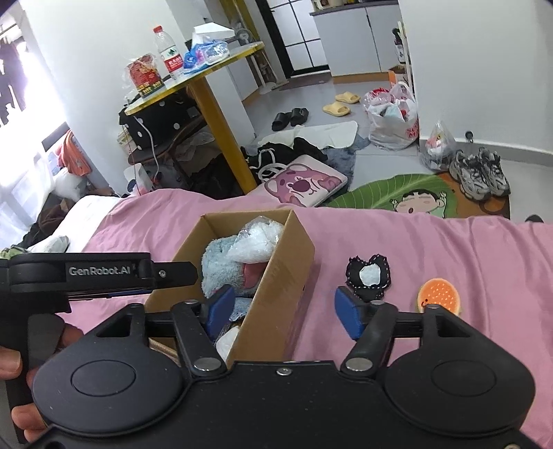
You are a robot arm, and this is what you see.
Let me know the depth of the surface at (169,162). (in meters)
1.22
Which one is farther, camera-wise: the surface at (256,72) or the surface at (147,179)?
surface at (256,72)
Say the depth of the surface at (319,58). (in meters)
2.41
Farther one, the surface at (363,129) or the surface at (317,355)?
surface at (363,129)
is the surface at (230,107) closer than 0.91 m to the camera
Reply YES or NO.
NO
If I drew a straight line from the surface at (256,72) to the surface at (319,58), how long would it be? (in meters)
0.71
how far is the surface at (147,179) from the surface at (363,129) in real life
(in meters)
1.26
